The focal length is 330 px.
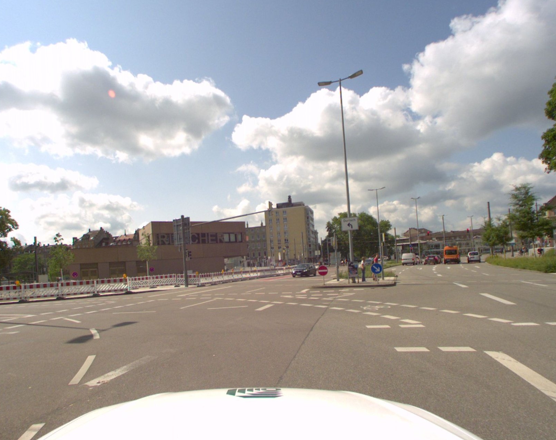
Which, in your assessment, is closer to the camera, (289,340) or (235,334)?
(289,340)

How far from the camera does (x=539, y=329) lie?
22.2 feet

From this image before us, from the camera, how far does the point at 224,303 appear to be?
13074 mm

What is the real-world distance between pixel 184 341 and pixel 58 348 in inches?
95.9

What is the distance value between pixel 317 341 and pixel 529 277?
1936cm

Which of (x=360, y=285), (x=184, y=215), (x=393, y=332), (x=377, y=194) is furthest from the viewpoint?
(x=184, y=215)

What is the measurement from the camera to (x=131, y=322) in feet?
28.6

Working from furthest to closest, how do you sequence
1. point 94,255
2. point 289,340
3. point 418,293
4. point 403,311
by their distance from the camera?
1. point 94,255
2. point 418,293
3. point 403,311
4. point 289,340

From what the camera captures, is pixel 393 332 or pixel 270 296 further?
pixel 270 296

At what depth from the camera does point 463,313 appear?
29.3ft

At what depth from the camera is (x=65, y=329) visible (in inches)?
317

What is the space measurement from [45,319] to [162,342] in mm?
6486

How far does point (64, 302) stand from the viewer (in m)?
17.3

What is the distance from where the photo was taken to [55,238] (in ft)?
92.6

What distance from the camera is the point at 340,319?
8.46 m

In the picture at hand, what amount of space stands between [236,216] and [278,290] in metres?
10.3

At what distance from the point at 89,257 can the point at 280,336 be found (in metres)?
35.8

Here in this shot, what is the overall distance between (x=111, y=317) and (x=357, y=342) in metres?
7.85

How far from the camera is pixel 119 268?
37.1m

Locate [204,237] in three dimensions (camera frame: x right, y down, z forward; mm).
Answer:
(-9825, 2325, 43045)

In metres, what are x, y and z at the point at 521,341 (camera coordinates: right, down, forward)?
(4.13, 2.07, 5.91)

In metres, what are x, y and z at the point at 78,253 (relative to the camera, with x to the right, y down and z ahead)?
(-22.12, 3.61, 34.84)

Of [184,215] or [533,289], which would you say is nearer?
[533,289]
